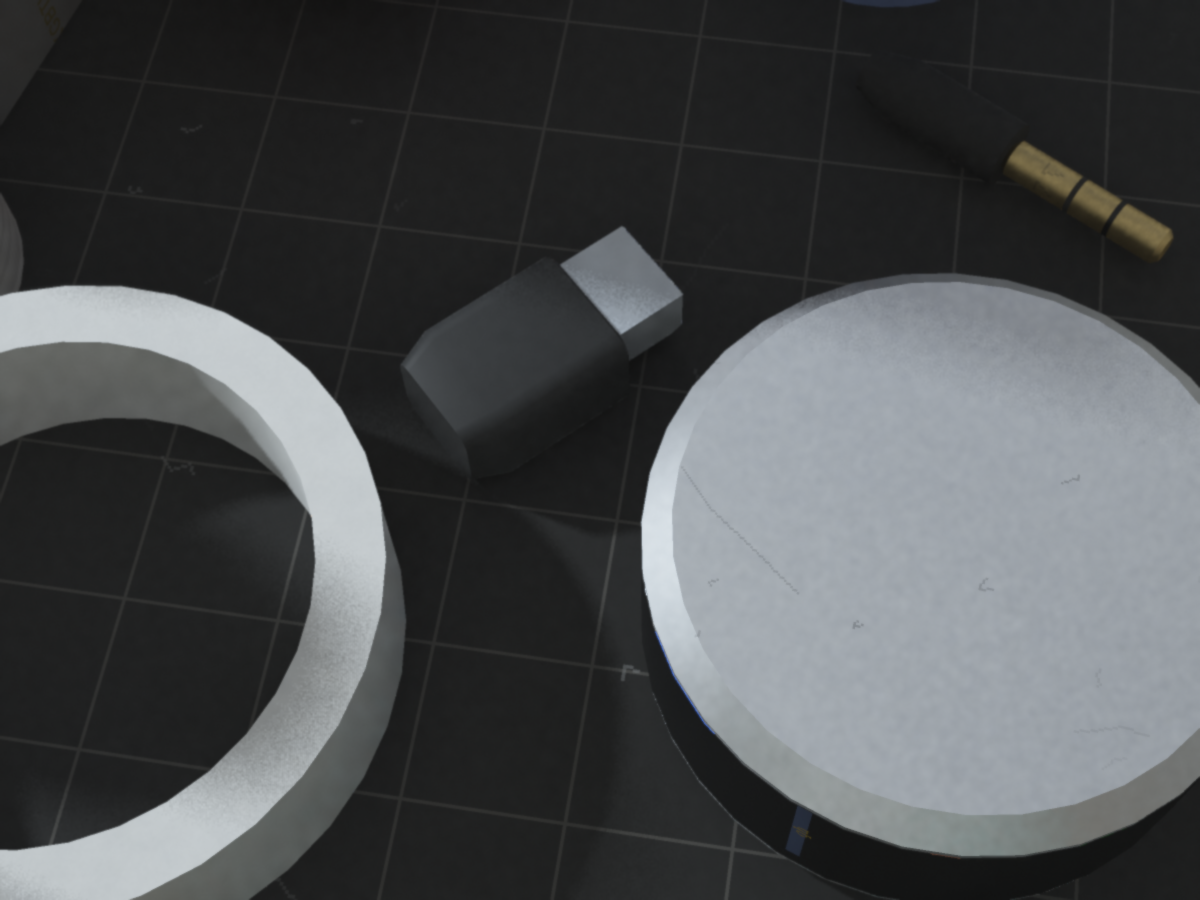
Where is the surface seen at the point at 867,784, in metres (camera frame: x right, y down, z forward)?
(0.033, 0.041, 0.222)

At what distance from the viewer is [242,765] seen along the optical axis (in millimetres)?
236

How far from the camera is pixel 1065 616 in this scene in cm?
23.1

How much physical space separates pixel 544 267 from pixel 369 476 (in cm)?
4.6

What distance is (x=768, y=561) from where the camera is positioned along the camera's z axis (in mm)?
236

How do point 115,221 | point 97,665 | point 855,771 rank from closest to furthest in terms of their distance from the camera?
point 855,771 < point 97,665 < point 115,221

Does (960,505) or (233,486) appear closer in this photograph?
(960,505)

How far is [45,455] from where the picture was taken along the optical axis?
28.5 centimetres

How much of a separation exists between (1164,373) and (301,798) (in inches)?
5.15

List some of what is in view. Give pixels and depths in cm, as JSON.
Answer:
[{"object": "can", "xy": [932, 586], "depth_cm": 23.4}]

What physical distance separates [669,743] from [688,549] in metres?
0.04

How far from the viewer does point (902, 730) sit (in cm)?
22.5

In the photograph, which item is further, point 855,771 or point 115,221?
point 115,221

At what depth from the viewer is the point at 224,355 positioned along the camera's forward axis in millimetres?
264

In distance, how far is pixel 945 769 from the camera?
0.730 feet

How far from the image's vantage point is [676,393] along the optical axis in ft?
0.94

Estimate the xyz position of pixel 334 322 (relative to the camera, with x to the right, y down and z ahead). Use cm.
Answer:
(-4.3, -2.1, 29.5)

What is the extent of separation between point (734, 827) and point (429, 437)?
3.07 inches
